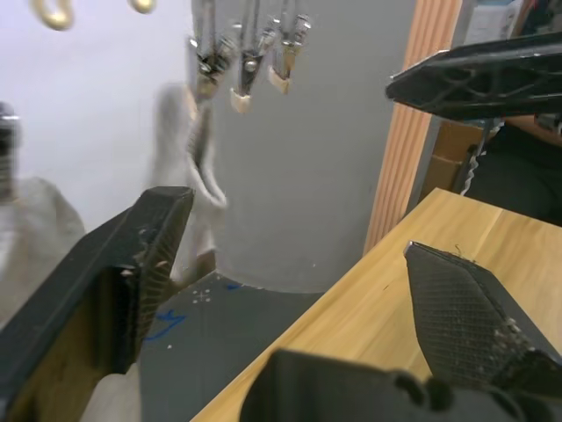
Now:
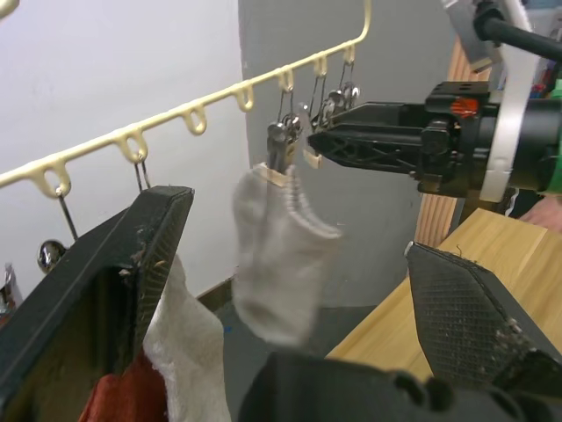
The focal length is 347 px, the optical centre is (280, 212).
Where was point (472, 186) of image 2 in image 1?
moved
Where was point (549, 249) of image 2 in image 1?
[505, 227]
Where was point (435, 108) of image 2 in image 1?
moved
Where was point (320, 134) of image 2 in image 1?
moved
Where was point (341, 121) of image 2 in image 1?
moved
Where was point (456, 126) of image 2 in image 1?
moved
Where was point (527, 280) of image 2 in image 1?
[484, 259]
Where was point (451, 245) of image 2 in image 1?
[409, 225]
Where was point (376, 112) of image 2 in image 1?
moved
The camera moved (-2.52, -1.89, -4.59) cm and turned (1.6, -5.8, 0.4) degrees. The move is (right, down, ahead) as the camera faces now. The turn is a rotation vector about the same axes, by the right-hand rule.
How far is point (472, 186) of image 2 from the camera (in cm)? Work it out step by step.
Same point in image 1: it moved, so can't triangulate
Estimated depth ≈ 17.7 cm
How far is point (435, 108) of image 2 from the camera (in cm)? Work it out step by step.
Same point in image 1: it moved, so can't triangulate
Estimated depth ≈ 17.9 cm
